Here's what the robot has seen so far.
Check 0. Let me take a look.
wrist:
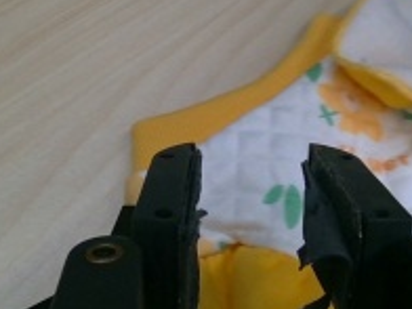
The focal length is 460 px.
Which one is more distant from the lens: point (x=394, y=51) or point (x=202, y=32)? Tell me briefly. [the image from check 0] Of the two, point (x=394, y=51) and point (x=202, y=32), the farther is point (x=202, y=32).
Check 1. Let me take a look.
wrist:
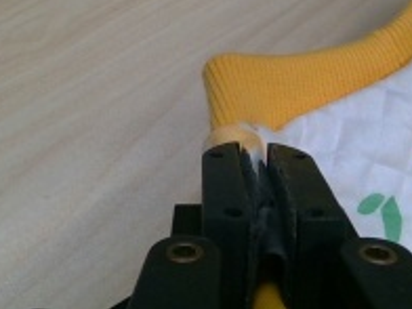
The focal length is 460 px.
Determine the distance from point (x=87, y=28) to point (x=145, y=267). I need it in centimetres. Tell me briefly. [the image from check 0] Point (x=145, y=267) lies at a distance from point (x=87, y=28) of about 15.4cm.
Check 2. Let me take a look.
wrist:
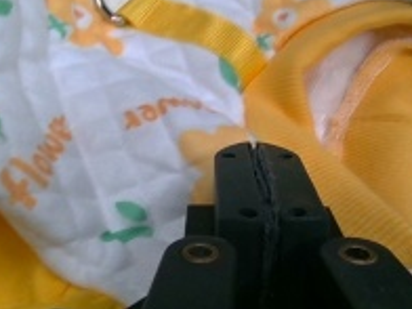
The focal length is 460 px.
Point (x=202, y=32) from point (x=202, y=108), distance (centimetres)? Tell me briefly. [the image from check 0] The distance from point (x=202, y=32) to point (x=202, y=108) is 4.6cm.
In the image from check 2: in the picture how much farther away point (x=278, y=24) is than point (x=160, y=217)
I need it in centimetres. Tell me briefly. The difference in camera distance, point (x=278, y=24) minus point (x=160, y=217), is 6.3cm.
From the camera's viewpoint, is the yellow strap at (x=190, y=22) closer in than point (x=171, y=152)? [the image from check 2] Nope
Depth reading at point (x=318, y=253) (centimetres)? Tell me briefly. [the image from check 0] The distance from the camera to point (x=318, y=253) is 7.9cm.
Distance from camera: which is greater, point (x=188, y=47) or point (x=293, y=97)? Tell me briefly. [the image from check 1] Of point (x=188, y=47) and point (x=293, y=97), the one sitting further away is point (x=188, y=47).
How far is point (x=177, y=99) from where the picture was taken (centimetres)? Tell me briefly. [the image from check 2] The distance between the lens and point (x=177, y=99) is 11.1cm.
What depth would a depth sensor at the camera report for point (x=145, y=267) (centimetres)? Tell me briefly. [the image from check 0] From where the picture was taken, point (x=145, y=267) is about 7.6cm away.
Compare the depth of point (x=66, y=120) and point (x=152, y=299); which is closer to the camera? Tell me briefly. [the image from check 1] Comparing point (x=66, y=120) with point (x=152, y=299), the nearer to the camera is point (x=152, y=299).
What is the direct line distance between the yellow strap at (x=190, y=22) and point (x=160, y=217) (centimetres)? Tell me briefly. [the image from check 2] The estimated distance from point (x=160, y=217) to the yellow strap at (x=190, y=22) is 8.0cm.
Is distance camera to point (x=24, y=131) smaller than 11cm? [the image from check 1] Nope
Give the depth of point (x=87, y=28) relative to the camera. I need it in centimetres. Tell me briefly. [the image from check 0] The distance from the camera to point (x=87, y=28) is 20.4cm.
